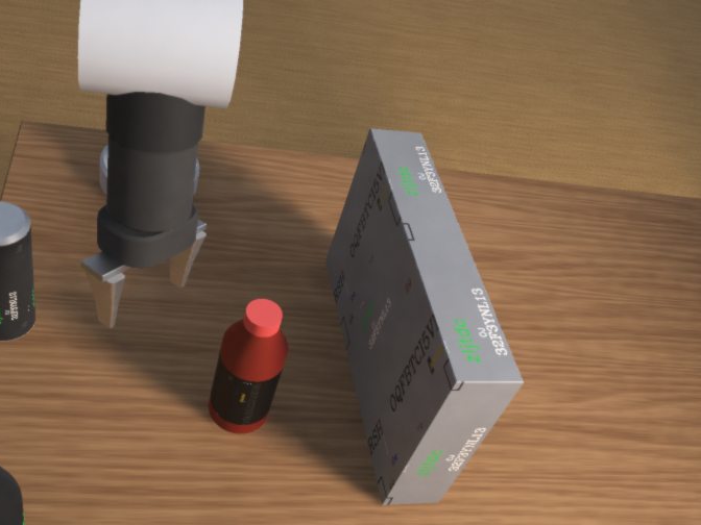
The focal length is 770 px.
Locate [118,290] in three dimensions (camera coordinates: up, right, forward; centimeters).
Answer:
(-2.0, -17.0, 55.4)

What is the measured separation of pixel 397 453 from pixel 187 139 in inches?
12.65

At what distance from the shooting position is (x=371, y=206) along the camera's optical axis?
739mm

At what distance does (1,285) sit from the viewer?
2.105 ft

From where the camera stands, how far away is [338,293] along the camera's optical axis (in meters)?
0.830

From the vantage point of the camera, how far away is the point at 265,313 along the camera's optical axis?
62.1 cm

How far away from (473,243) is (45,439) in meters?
0.558

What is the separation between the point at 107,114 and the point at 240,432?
1.067 feet

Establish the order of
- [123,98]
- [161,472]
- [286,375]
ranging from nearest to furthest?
[123,98], [161,472], [286,375]

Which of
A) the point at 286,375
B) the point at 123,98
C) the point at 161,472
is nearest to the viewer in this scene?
the point at 123,98

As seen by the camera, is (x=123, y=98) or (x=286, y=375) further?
(x=286, y=375)

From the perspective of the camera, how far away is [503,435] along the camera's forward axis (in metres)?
0.773

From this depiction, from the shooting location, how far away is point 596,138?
9.059 ft

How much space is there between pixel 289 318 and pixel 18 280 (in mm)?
277

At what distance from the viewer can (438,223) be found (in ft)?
2.219

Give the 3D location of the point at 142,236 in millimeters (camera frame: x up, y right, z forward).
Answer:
(18, -148, 537)

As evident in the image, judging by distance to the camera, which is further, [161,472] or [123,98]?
[161,472]

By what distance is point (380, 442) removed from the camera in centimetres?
69.4

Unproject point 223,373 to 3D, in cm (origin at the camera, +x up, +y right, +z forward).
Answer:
(-9.5, -10.8, 64.8)

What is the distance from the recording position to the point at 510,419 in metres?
0.790

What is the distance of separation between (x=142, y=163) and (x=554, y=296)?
23.27 inches

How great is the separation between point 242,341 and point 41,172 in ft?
1.300
